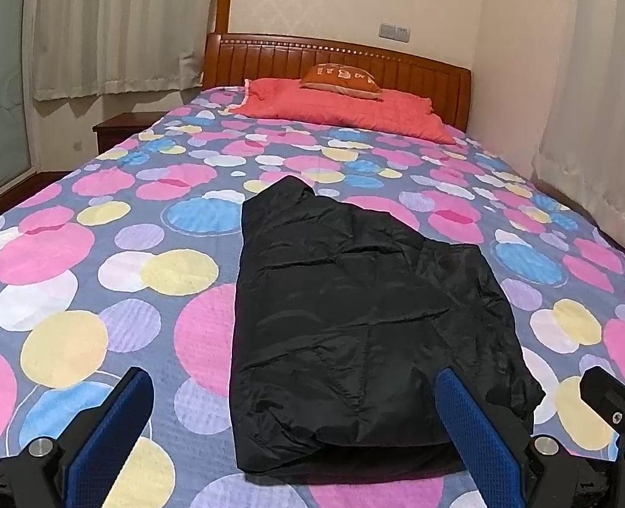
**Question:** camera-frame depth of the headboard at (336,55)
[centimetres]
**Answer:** Around 168.3 centimetres

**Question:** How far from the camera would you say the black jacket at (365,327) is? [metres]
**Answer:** Around 0.253 metres

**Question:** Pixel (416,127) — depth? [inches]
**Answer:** Around 55.8 inches

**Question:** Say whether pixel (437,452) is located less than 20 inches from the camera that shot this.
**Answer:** Yes

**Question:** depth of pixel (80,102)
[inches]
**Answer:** Around 69.0 inches

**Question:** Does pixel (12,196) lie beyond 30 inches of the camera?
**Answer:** Yes

